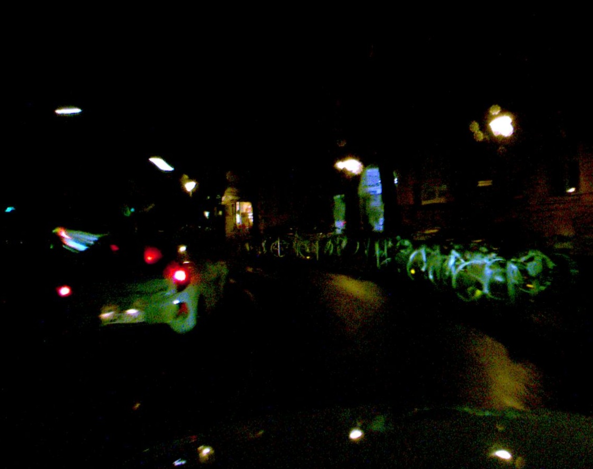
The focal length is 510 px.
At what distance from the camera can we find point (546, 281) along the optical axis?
8269mm

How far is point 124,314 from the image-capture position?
640 centimetres

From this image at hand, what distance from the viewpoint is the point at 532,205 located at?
47.5 feet

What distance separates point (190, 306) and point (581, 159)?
11007mm

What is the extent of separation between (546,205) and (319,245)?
7.79 m

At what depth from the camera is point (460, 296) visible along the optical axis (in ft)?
28.1

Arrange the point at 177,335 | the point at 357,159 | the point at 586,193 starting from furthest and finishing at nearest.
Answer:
the point at 357,159, the point at 586,193, the point at 177,335

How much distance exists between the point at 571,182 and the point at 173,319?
37.9ft

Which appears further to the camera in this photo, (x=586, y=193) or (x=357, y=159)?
(x=357, y=159)

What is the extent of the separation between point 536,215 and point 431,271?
6696 mm

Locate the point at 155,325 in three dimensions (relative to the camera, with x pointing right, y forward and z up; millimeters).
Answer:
(-1567, 6387, -1007)

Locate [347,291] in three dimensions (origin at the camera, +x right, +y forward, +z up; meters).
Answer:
(1.02, 10.46, -1.15)

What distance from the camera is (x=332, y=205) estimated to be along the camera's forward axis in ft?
86.4

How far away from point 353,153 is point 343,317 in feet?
53.7

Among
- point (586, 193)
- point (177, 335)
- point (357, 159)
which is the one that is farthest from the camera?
point (357, 159)

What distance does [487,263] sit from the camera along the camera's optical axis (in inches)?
318

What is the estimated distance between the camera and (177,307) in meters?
6.38

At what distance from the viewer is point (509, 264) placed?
8.03 meters

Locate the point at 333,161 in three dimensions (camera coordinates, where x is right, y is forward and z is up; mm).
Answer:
(1781, 25837, 3569)

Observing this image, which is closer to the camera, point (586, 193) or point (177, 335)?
point (177, 335)

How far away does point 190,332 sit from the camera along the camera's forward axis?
252 inches

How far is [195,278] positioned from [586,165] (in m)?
10.7
